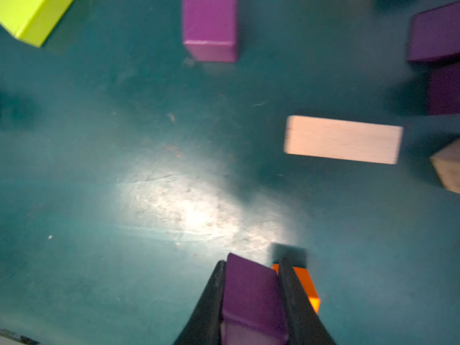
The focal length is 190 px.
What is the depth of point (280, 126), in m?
0.14
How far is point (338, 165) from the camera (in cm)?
14.9
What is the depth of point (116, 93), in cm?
14.1
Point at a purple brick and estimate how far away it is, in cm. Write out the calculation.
Location: (210, 38)
Edges: (182, 31), (236, 31)
Size in the image = 236 - 182 = 54 px
Real size ≈ 3.1 cm
Distance = focal length · real size / size in the image = 190 · 3.1 / 54 = 10.9 cm
